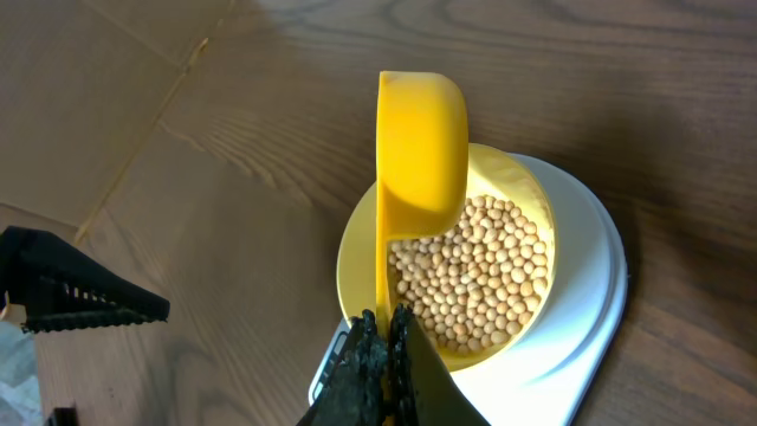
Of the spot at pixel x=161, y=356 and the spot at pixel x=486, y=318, the spot at pixel x=161, y=356 is lower.
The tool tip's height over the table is 0.163 m.
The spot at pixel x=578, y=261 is 0.039 m above the table.
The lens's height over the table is 0.245 m.
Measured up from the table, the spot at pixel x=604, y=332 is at 0.022 m.
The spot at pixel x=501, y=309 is 0.046 m above the table.
